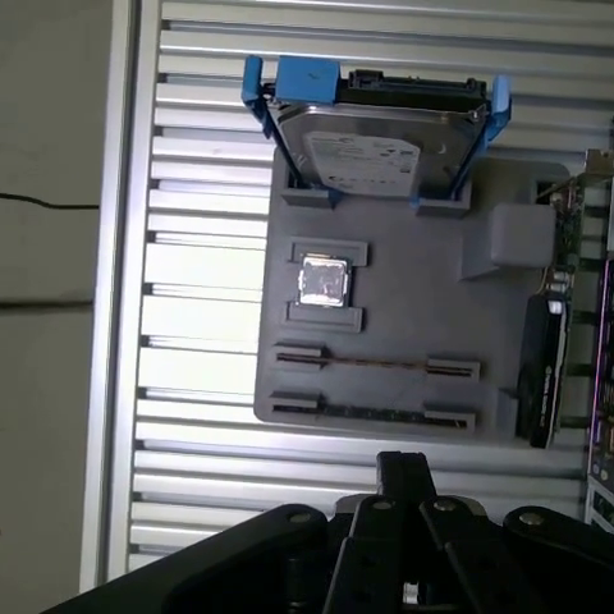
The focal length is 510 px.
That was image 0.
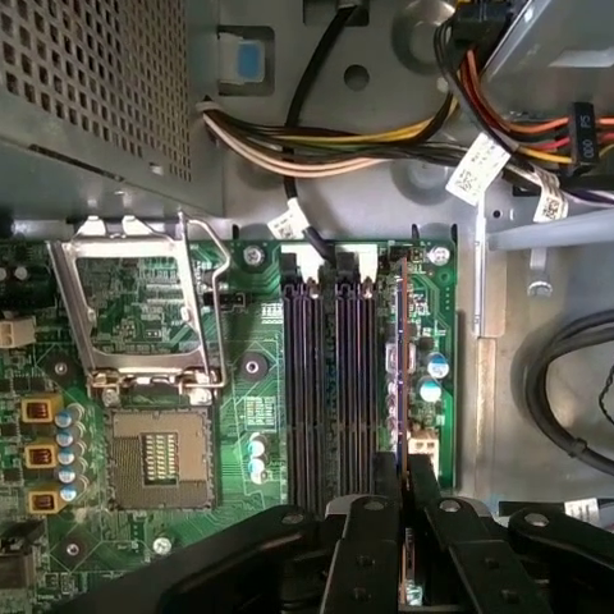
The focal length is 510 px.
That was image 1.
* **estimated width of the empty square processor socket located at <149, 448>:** 4.0 cm
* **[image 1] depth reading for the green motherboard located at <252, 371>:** 20.0 cm
